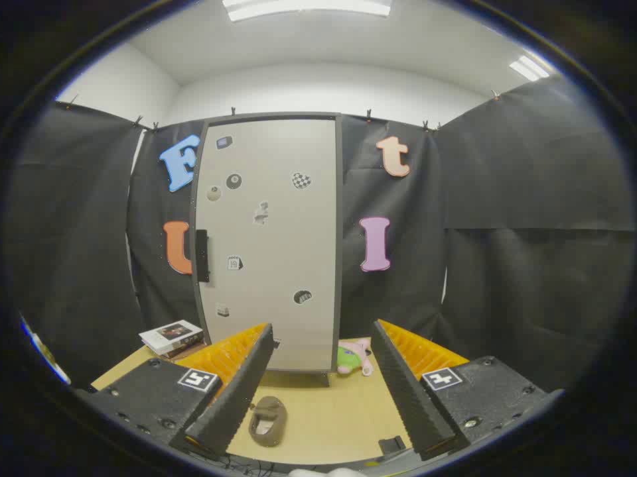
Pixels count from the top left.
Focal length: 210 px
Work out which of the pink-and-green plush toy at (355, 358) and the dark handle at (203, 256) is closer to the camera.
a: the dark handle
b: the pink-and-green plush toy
a
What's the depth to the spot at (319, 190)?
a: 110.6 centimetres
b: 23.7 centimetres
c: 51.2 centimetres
c
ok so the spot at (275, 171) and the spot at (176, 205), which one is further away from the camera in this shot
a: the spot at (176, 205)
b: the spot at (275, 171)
a
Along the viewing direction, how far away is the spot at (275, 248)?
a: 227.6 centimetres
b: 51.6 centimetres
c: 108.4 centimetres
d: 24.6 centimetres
b
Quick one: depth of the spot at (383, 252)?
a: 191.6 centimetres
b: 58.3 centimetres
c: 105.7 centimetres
c
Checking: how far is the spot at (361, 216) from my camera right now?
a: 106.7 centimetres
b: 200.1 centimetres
a
